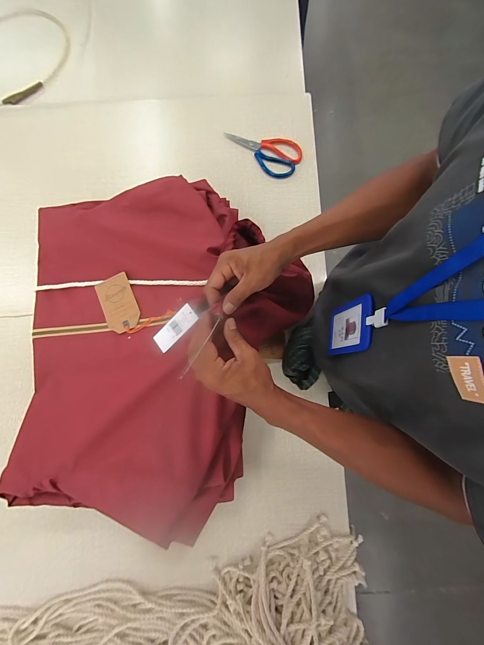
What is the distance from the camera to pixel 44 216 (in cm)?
51.3

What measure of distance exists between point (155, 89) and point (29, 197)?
16.17 inches

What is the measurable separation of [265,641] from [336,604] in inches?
5.38

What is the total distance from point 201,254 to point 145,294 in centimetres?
12.1

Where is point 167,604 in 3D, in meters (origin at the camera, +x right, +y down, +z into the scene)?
(-0.130, 0.496, 0.486)

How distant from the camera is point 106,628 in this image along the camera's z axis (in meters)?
0.479

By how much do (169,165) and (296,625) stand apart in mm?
937

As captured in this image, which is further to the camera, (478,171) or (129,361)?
(129,361)

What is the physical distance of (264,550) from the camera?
50.0 cm

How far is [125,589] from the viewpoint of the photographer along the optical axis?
0.502m

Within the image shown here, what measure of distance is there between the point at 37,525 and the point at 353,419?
626 mm

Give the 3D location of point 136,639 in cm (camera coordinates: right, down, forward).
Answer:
(-17.9, 53.7, 46.9)

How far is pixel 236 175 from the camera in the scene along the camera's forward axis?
0.673m

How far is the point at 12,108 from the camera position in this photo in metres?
0.713

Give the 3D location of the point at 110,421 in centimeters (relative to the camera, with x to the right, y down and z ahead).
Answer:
(-19.2, 14.5, 40.6)

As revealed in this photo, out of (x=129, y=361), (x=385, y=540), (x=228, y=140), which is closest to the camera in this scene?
(x=129, y=361)

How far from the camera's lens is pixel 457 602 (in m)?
1.175

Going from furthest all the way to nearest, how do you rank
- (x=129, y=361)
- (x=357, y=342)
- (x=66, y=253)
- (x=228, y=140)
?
1. (x=228, y=140)
2. (x=66, y=253)
3. (x=129, y=361)
4. (x=357, y=342)

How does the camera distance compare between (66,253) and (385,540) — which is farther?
(385,540)

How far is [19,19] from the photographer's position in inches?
29.72

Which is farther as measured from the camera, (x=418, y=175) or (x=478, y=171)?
(x=418, y=175)

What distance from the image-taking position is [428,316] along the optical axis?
221 mm

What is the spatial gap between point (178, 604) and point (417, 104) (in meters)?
2.518
